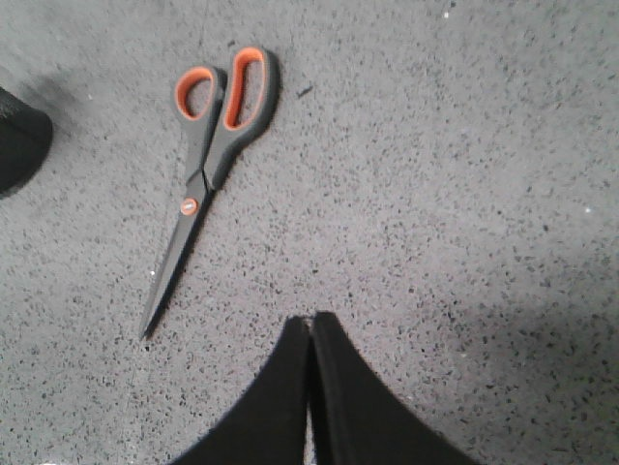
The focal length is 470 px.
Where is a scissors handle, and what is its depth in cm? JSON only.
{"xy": [233, 136], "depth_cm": 29.5}
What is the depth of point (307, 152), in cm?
28.4
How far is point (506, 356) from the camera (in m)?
0.206
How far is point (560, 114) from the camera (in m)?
0.237
